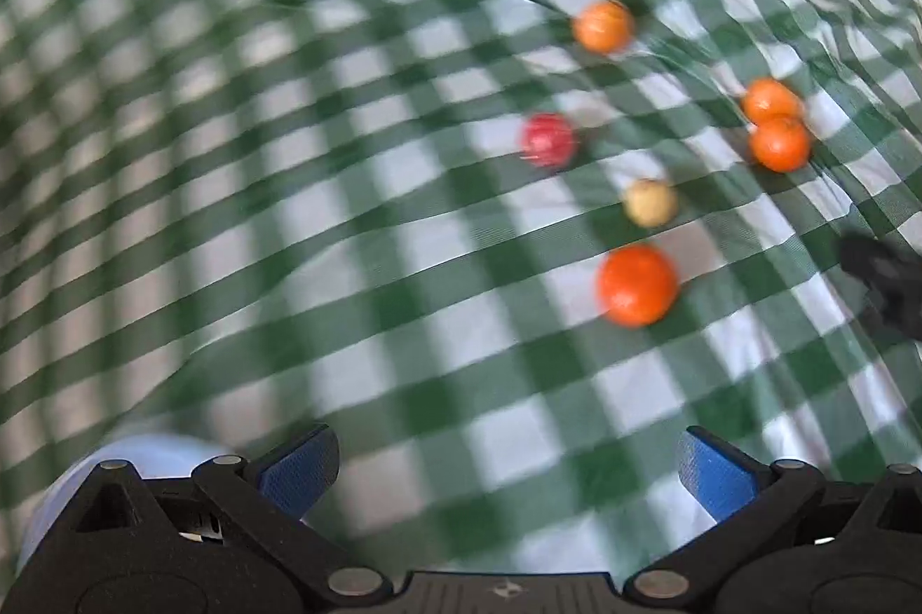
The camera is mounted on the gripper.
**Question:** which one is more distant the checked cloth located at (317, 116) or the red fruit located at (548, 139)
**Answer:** The checked cloth lies farther out.

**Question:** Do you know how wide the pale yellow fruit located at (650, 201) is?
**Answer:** The pale yellow fruit located at (650, 201): about 2.8 cm.

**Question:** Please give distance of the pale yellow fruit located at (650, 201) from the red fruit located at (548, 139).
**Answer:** It comes to 6.4 cm.

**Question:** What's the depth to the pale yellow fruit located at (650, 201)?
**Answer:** Maybe 24.8 cm.

